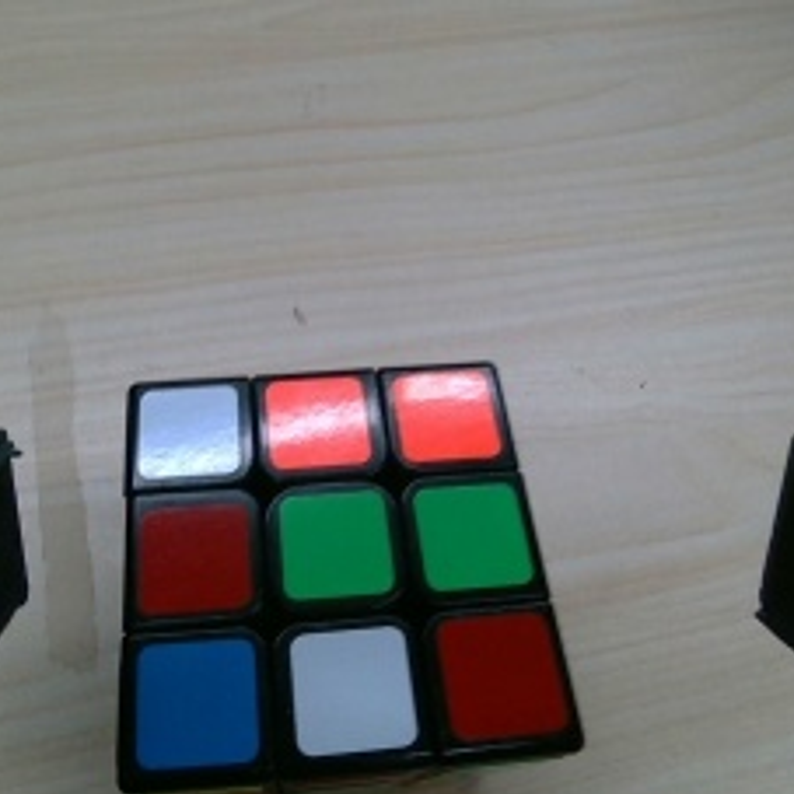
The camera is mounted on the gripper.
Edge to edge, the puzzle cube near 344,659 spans 5.4 centimeters.
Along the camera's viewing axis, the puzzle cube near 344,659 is 9.4 centimeters out.
